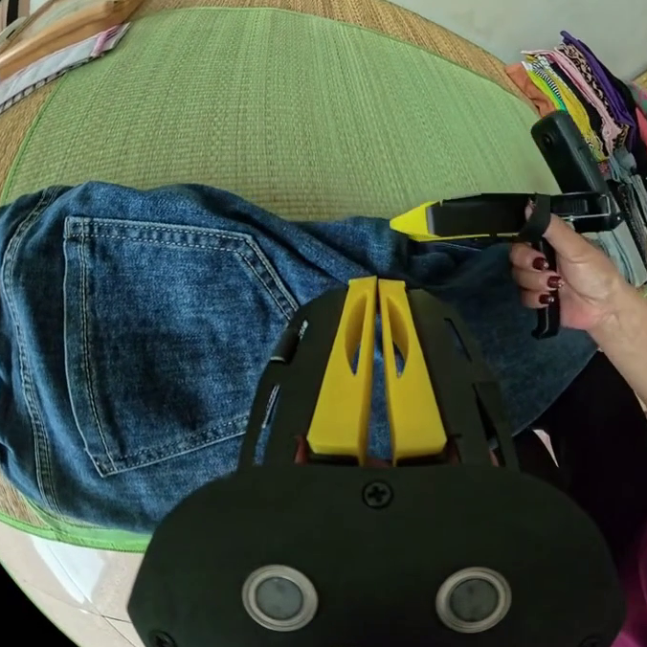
How far does the camera sit from the spot at pixel (312,111)? Reply in plain English.
The spot at pixel (312,111) appears at a camera distance of 39 centimetres.
Tell me which of the spot at pixel (160,442) and the spot at pixel (332,227) sits nearer to the lens. Reply in plain English.
The spot at pixel (160,442) and the spot at pixel (332,227) differ in depth, and the closer of them is the spot at pixel (160,442).
How far does the spot at pixel (195,358) lie from the point of view of this shot? Reply in plain English.
Relative to the camera, the spot at pixel (195,358) sits at a depth of 25 centimetres.
Along the viewing direction, how far away is the spot at pixel (165,373)? Reply in plain English.
Measured from the camera, the spot at pixel (165,373) is 24 centimetres away.
please estimate depth for the spot at pixel (410,190)
Reply in plain English.
The distance between the lens and the spot at pixel (410,190) is 43 centimetres.
I need the actual distance from the spot at pixel (165,373) to the spot at pixel (410,190), not the on-screen one. Reply in plain English.
Going straight from the spot at pixel (165,373) to the spot at pixel (410,190) covers 46 centimetres.
